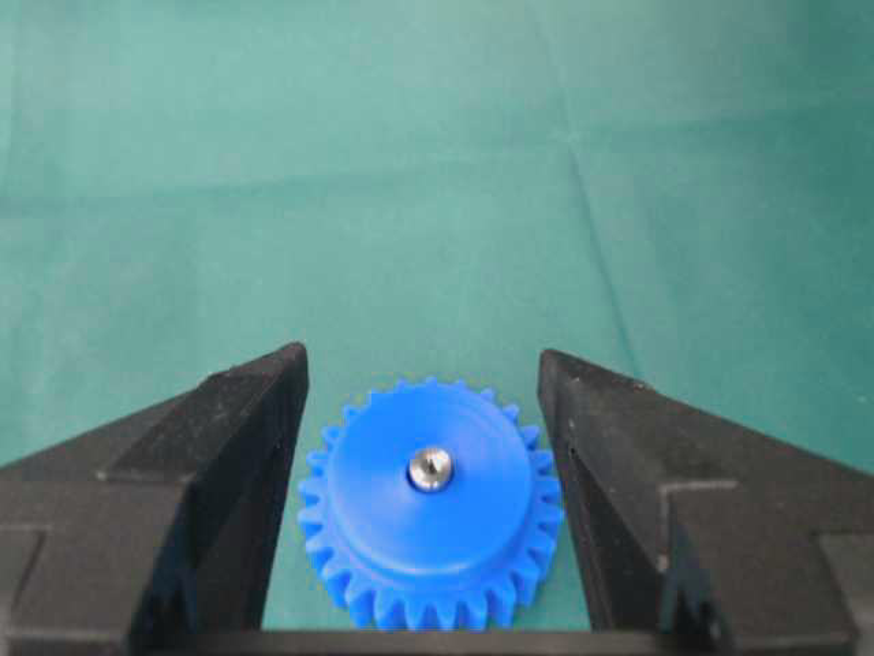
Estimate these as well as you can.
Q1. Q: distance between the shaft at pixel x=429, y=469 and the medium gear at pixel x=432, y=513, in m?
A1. 0.012

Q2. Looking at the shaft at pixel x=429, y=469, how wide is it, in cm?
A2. 1.3

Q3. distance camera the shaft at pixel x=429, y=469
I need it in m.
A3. 0.251

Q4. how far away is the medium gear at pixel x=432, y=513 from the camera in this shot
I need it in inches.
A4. 9.7

